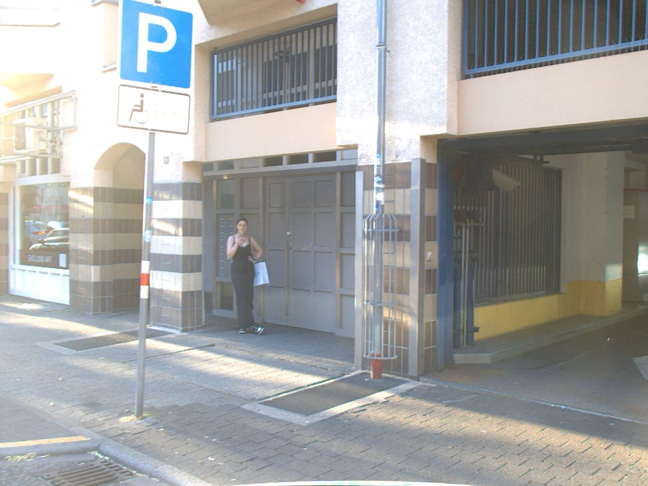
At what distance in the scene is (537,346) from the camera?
25.6 ft

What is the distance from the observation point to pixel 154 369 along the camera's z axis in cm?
704

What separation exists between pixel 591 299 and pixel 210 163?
6084 mm

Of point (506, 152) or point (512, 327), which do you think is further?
point (512, 327)

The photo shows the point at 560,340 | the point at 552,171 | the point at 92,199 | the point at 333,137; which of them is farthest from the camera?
the point at 92,199

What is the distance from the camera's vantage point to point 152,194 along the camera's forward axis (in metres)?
9.55

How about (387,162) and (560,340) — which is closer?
(387,162)

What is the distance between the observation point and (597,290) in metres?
9.98

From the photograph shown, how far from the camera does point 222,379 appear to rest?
6.69 meters

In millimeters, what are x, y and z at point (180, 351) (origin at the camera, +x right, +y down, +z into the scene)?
(-1741, 1258, 7963)

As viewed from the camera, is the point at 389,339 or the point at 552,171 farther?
the point at 552,171

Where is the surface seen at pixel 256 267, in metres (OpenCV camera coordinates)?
(-0.95, 0.33, 9.20)

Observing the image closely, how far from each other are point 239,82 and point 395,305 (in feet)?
17.4

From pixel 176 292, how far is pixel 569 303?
5756 millimetres

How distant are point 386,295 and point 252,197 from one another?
4377 millimetres

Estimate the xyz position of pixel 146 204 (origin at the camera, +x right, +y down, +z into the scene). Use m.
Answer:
(-3.19, -0.66, 11.76)

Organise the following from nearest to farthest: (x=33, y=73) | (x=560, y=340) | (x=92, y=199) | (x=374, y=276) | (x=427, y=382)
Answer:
(x=427, y=382), (x=374, y=276), (x=560, y=340), (x=92, y=199), (x=33, y=73)

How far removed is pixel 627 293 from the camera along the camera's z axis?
37.9 ft

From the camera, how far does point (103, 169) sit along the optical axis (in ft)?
35.6

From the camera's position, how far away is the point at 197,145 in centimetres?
895

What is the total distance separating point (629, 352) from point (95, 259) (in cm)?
809

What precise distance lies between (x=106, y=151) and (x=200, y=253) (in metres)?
2.63

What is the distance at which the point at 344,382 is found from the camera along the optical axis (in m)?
6.96
